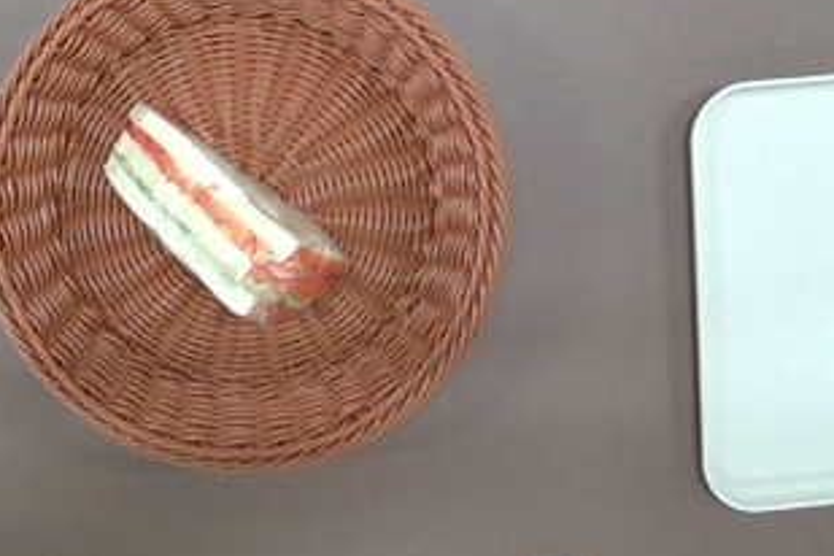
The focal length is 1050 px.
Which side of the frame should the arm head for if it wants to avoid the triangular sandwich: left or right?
right
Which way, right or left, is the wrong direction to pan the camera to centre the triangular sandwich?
right
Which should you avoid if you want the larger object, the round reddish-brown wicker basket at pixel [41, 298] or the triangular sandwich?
the triangular sandwich
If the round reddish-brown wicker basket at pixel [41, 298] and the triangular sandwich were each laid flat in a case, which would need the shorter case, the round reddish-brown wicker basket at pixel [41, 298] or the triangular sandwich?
the triangular sandwich
